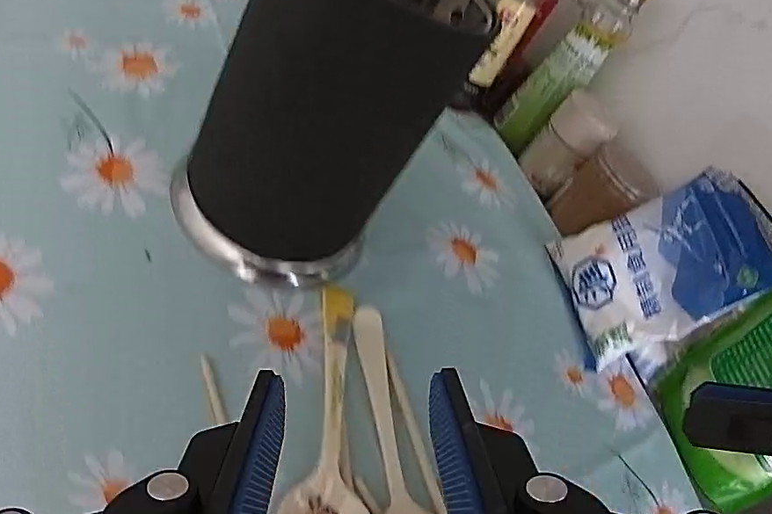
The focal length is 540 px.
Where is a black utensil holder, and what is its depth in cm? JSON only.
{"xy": [332, 103], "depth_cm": 21.0}
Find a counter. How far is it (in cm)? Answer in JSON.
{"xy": [23, 207], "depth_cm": 24.1}
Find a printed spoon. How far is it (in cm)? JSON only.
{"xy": [327, 506], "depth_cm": 22.0}
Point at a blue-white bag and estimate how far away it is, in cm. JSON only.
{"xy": [667, 252], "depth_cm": 36.3}
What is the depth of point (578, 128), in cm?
41.5
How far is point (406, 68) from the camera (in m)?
0.199
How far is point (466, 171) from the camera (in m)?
0.438
